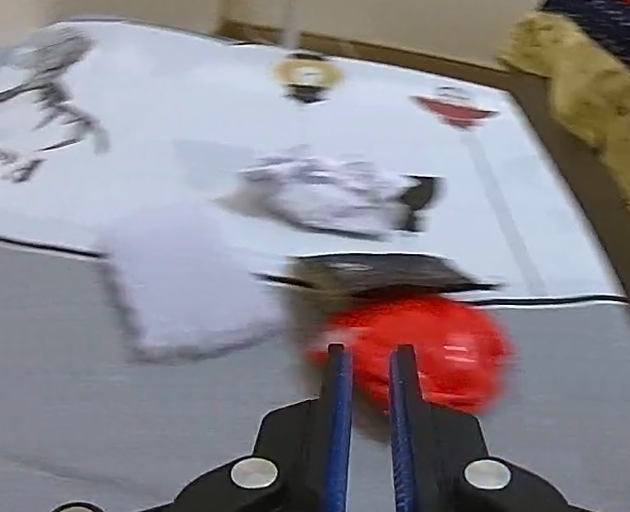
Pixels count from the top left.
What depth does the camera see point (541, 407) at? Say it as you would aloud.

nine inches

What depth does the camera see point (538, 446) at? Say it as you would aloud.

nine inches

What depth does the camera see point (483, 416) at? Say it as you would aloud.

nine inches

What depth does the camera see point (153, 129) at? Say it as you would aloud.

fifteen inches

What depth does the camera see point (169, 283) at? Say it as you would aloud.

ten inches

